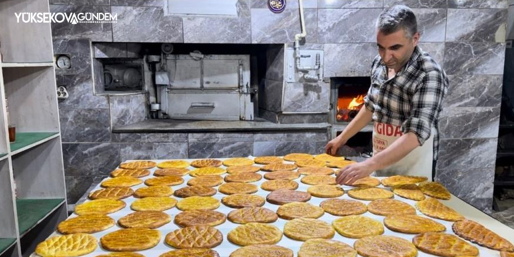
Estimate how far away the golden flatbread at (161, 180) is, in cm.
223.2
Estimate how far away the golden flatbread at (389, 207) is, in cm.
180.3
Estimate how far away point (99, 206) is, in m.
1.842
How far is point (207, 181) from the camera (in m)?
2.223
